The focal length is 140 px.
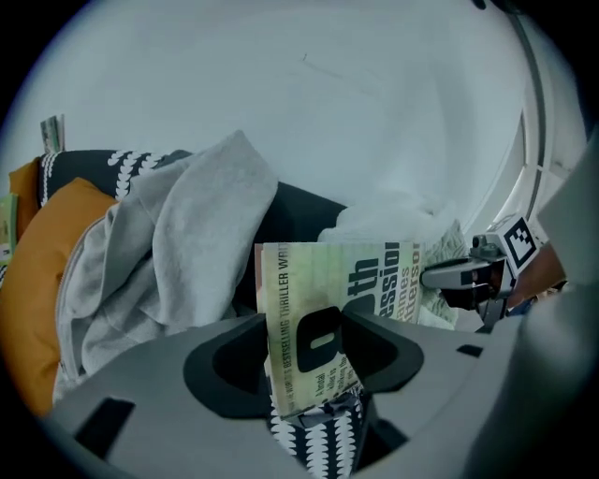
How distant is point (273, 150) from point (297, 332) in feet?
1.107

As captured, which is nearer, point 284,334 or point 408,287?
point 284,334

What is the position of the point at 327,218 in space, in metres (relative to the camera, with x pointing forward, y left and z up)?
(0.346, -0.060, 0.061)

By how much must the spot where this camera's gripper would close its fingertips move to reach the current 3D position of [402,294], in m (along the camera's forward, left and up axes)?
(0.016, -0.097, -0.001)

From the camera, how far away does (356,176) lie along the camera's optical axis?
0.347m

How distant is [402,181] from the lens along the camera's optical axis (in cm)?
37.0

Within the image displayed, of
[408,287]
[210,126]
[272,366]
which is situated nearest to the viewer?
[272,366]

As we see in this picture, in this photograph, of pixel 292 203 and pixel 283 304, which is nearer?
pixel 283 304

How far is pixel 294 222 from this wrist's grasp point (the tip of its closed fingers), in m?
0.225

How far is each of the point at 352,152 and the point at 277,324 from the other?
15.13 inches

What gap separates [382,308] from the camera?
113 millimetres

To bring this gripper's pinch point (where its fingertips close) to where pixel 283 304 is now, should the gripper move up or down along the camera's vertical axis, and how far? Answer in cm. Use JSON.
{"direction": "up", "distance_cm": 1.9}

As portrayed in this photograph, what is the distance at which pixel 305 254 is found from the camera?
3.21 inches

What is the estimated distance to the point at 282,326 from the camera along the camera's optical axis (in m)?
0.074

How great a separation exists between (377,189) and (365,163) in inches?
3.53

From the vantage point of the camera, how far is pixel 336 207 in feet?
1.186

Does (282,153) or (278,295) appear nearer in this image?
(278,295)

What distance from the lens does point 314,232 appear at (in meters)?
0.328

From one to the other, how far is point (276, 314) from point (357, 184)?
0.387 metres

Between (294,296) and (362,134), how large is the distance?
391 millimetres

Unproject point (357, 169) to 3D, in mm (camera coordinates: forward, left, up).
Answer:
(336, -143, 194)

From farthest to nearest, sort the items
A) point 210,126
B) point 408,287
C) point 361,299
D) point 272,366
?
1. point 210,126
2. point 408,287
3. point 361,299
4. point 272,366

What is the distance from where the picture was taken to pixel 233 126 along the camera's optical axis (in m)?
0.235

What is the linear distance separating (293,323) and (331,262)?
4.5 cm

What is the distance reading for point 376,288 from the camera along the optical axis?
0.108 meters

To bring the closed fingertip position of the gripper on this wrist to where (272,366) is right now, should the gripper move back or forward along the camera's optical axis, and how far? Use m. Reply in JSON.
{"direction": "back", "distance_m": 0.037}

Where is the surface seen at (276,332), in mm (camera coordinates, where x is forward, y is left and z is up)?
(72, 15, -52)
